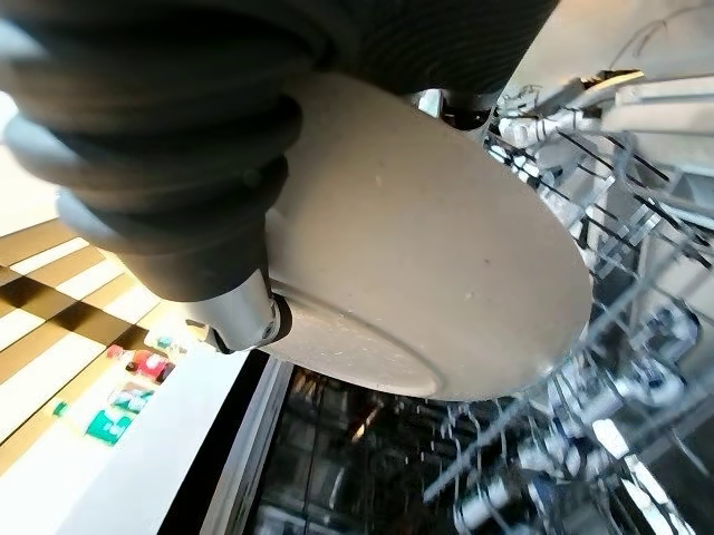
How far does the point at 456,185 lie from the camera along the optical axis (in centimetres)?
8.0

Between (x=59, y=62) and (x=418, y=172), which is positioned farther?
(x=418, y=172)

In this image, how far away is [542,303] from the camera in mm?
97

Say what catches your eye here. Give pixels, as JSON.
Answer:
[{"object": "plate", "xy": [436, 279]}]

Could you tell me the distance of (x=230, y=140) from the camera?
53 millimetres

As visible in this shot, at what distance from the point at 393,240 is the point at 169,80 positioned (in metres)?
0.053

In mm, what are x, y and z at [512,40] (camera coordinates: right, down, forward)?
(37, -52, 75)

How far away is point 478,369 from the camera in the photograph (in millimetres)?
110

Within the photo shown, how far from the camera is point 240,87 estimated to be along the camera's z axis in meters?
0.050

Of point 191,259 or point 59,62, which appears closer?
point 59,62

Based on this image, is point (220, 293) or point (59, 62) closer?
point (59, 62)

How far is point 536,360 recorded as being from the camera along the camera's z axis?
0.109 metres

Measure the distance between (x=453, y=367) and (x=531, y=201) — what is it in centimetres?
5.3

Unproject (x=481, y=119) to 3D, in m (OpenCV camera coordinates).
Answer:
(0.044, -0.051, 0.110)

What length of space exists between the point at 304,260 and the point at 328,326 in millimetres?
34

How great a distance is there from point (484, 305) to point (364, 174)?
47 mm

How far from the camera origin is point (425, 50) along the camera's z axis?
74 mm

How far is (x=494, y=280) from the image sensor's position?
0.296ft
